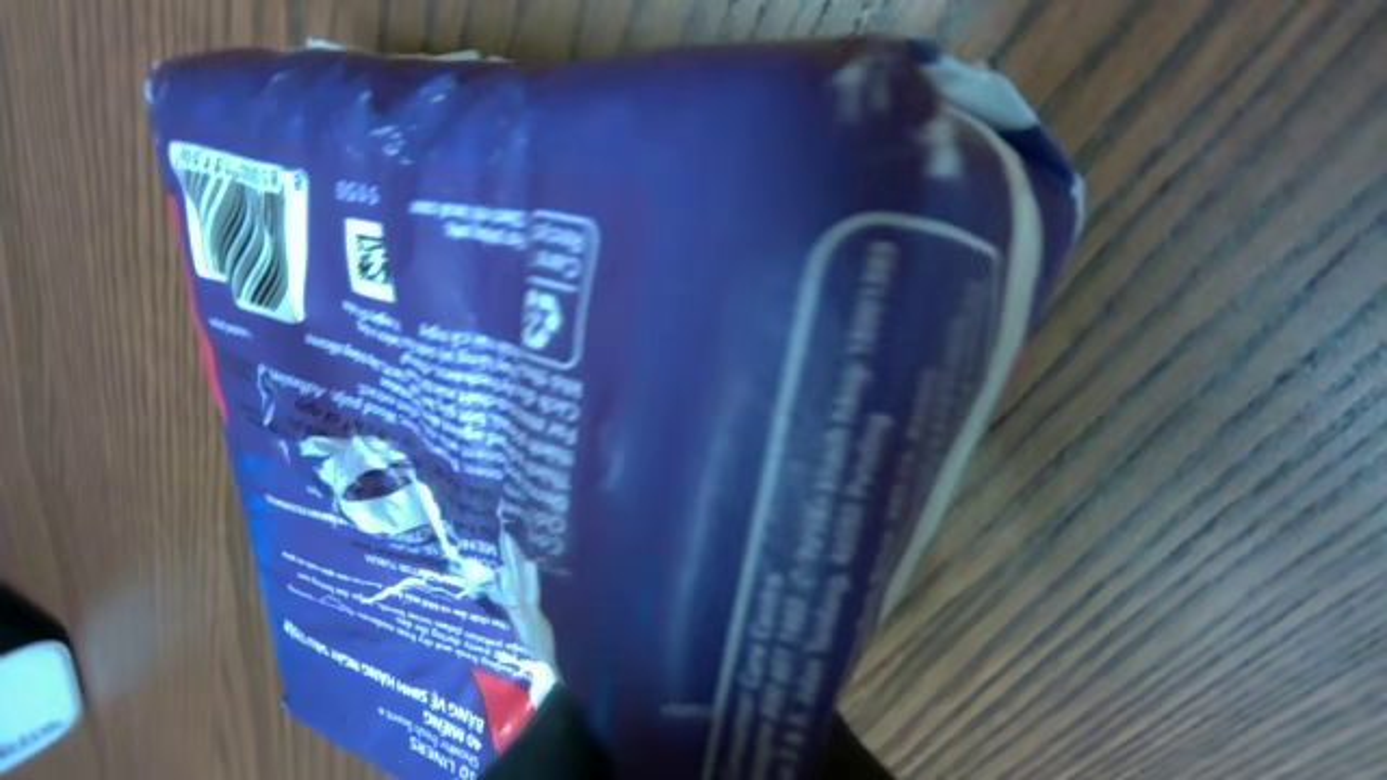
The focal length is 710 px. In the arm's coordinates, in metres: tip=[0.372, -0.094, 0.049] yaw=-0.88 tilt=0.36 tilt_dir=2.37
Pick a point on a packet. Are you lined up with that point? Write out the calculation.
Packet: at (618, 300)
Where the gripper would land: (788, 439)
Offset right in the picture: about -0.001 m
Offset up in the picture: about 0.053 m
Picture right, in the arm's axes = (cos(yaw), sin(yaw)) = (cos(-0.88), sin(-0.88)) = (0.637, -0.771)
Picture up, in the arm's axes = (-sin(yaw), cos(yaw)) = (0.771, 0.637)
Move = offset right * picture right + offset up * picture up = -0.001 * (0.637, -0.771) + 0.053 * (0.771, 0.637) = (0.040, 0.035) m
Target = tip + move = (0.372, -0.094) + (0.040, 0.035) = (0.412, -0.059) m
Distance to move = sqrt(0.040^2 + 0.035^2) = 0.053 m
Lined up (within 0.02 m)? 0.053 >= 0.02, so no
